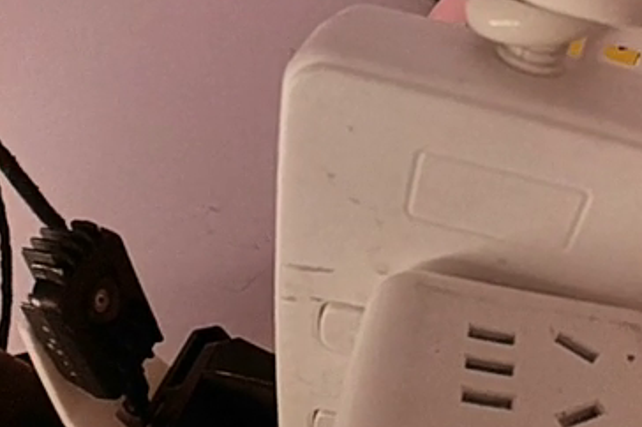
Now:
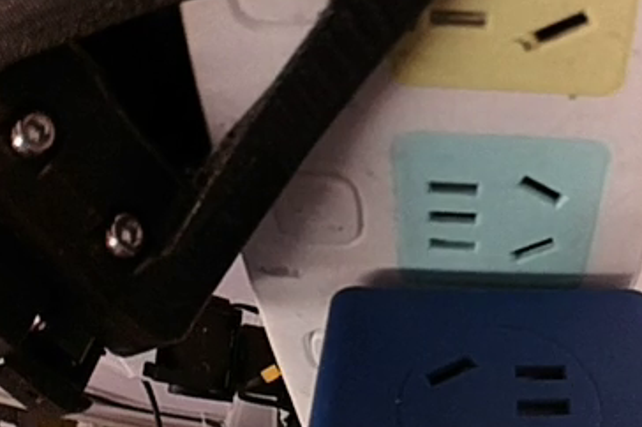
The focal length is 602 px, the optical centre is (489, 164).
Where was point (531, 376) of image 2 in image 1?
moved
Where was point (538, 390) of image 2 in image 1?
moved
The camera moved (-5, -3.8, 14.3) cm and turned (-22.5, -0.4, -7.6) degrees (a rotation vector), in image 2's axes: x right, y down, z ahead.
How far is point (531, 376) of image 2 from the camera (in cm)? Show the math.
Match in image 1: it moved, so can't triangulate
Depth ≈ 9.2 cm
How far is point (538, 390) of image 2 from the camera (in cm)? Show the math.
Match in image 1: it moved, so can't triangulate
Depth ≈ 8.9 cm
